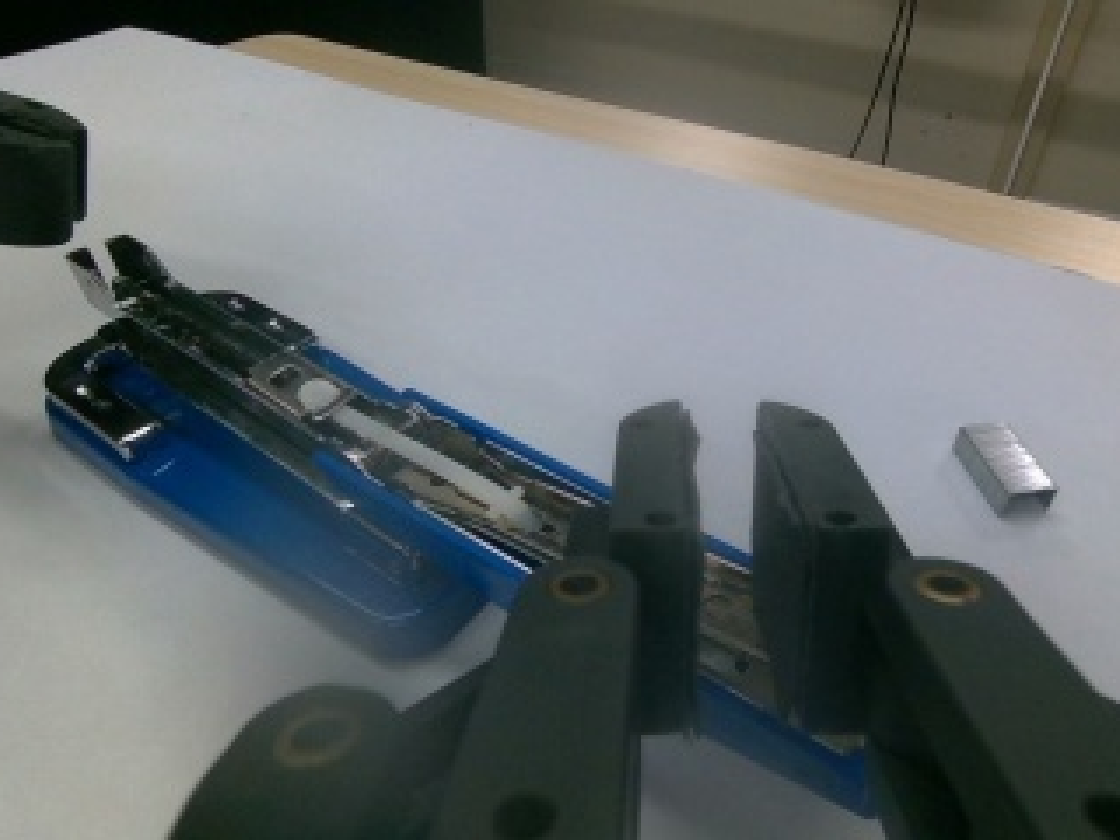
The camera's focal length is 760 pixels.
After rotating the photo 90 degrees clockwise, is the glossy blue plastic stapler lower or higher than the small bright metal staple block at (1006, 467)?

higher

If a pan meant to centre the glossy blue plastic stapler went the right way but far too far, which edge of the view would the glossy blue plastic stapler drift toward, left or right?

right

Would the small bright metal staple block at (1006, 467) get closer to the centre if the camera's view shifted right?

yes

